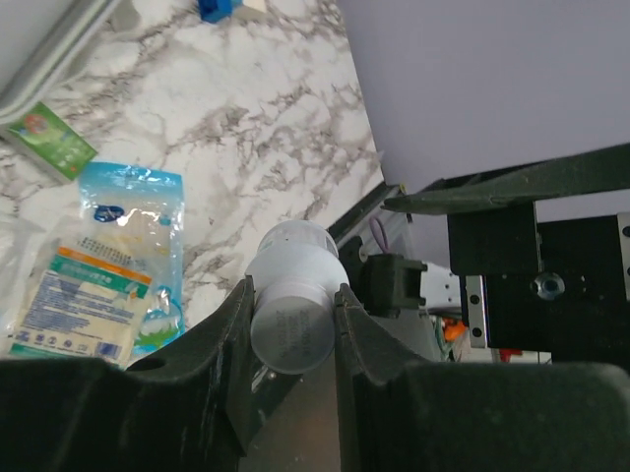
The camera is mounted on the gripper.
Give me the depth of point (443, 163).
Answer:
74 cm
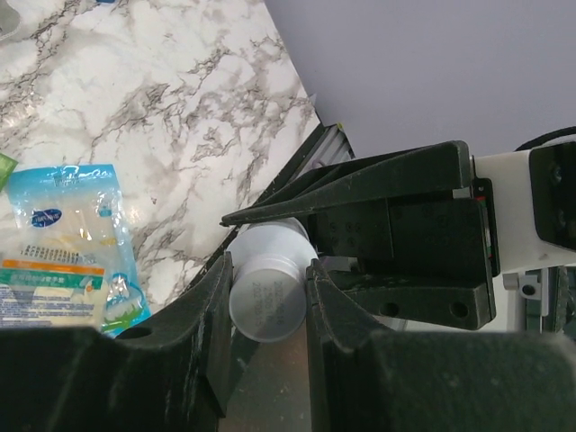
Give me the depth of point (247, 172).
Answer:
55 cm
